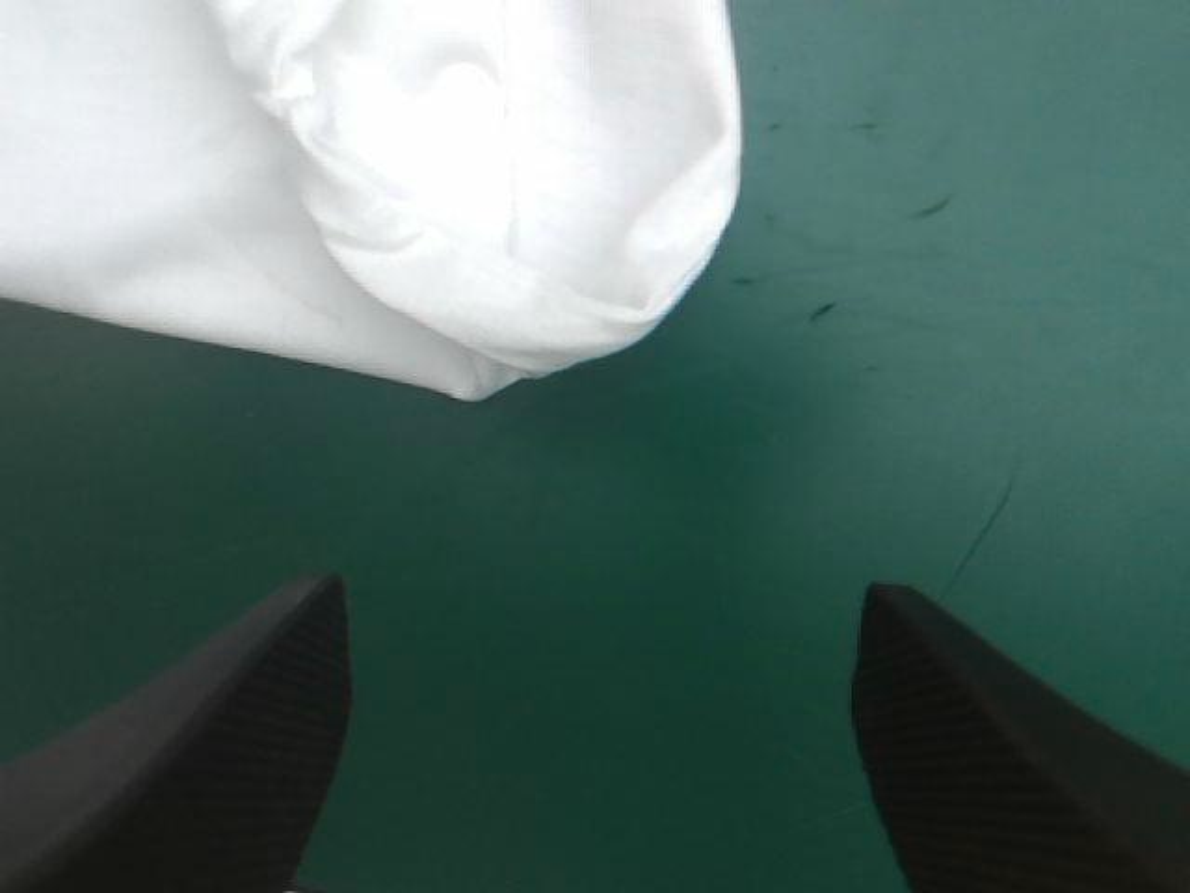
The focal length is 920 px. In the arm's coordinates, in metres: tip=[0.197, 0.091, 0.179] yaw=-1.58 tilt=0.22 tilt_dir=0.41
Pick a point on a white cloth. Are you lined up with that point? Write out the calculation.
White cloth: pixel (476, 190)
Where the gripper would land: (636, 472)
Gap right in the picture ≈ -0.036 m
Gap up in the picture ≈ 0.065 m
Picture right, in the arm's axes = (cos(yaw), sin(yaw)) = (cos(-1.58), sin(-1.58)) = (-0.009, -1.000)
Picture up, in the arm's axes = (-sin(yaw), cos(yaw)) = (1.000, -0.009)
Move = gap right × picture right + gap up × picture up = -0.036 × (-0.009, -1.000) + 0.065 × (1.000, -0.009) = (0.065, 0.035) m
Target = tip + move = (0.197, 0.091) + (0.065, 0.035) = (0.262, 0.126) m
Distance to move = √(0.065² + 0.035²) = 0.074 m
Lined up (within 0.02 m)? 0.074 ≥ 0.02, so no
